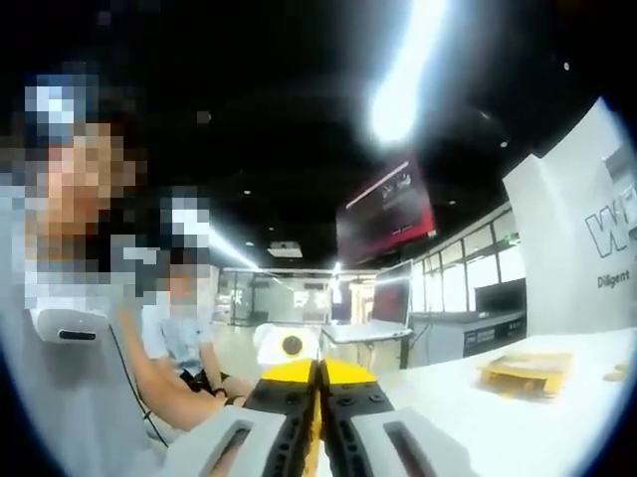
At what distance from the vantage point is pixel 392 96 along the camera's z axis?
4.466 ft

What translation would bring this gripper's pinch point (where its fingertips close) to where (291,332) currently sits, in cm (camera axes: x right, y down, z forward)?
(-4.3, 3.0, 10.5)

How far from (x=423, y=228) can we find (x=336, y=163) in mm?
2044

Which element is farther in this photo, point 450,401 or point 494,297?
point 494,297

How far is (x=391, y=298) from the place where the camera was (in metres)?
0.833

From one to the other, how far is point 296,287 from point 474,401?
4.394 metres

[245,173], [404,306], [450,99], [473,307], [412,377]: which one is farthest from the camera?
[473,307]

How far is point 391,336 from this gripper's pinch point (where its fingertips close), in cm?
61.1

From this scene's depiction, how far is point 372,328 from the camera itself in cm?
79.7

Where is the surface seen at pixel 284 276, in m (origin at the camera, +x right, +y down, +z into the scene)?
(-0.773, 0.419, 4.669)

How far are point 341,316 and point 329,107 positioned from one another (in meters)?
3.783

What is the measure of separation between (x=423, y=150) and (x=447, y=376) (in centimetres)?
244.8

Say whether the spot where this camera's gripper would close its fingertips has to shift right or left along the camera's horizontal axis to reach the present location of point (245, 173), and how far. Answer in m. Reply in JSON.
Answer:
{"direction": "left", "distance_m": 0.944}

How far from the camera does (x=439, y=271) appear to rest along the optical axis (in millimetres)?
4588

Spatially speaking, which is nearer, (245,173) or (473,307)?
(245,173)

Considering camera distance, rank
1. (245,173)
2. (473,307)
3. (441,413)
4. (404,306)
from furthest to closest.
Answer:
(473,307), (245,173), (404,306), (441,413)

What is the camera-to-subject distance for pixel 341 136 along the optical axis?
2.000 metres

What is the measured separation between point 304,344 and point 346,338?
515 millimetres

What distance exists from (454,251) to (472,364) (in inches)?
176.24

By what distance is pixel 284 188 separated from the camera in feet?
9.086

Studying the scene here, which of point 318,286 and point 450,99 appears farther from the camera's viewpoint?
point 318,286

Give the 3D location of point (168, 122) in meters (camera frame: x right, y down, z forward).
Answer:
(-1.553, -1.401, 1.443)

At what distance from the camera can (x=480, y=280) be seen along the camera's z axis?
3.298m

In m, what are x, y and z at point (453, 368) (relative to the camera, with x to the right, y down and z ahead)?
(0.442, 0.364, 0.529)

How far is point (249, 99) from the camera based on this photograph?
58.20 inches

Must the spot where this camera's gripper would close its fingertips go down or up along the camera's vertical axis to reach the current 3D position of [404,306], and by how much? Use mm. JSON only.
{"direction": "down", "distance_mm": 119}

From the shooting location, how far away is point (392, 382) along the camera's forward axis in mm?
518
